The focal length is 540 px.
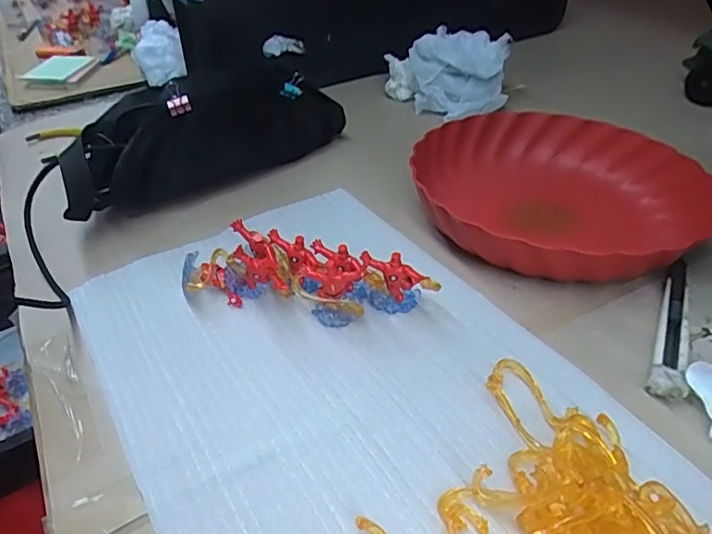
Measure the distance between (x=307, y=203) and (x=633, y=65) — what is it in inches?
28.67

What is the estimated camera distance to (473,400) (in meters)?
0.347

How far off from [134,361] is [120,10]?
858 mm

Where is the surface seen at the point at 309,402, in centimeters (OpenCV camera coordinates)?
(-3.0, 8.7, 34.0)

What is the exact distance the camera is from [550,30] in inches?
36.88

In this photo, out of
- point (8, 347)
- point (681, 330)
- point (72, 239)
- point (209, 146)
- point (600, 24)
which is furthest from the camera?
point (600, 24)

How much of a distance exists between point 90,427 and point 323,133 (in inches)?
15.96

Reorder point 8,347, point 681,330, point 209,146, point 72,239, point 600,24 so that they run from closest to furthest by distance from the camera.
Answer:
point 681,330 < point 72,239 < point 209,146 < point 8,347 < point 600,24

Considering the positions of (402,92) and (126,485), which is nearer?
(126,485)

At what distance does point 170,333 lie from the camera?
39.7 centimetres

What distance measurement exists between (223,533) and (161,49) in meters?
0.671

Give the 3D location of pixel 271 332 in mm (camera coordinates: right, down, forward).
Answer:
(-63, 49, 397)

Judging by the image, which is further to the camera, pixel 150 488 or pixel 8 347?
pixel 8 347

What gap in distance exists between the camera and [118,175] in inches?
18.29

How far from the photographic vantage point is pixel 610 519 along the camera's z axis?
25.9 centimetres

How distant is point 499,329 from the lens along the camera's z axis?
1.305 ft

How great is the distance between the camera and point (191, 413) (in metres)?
0.336

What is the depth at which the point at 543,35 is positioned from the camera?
95.3 centimetres

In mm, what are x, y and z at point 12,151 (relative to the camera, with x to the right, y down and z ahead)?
(-424, -143, 634)

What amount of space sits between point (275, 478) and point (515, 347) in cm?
18.9

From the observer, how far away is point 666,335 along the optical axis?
388 mm

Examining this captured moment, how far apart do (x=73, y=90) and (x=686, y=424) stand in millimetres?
807

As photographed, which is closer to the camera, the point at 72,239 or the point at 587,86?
the point at 72,239
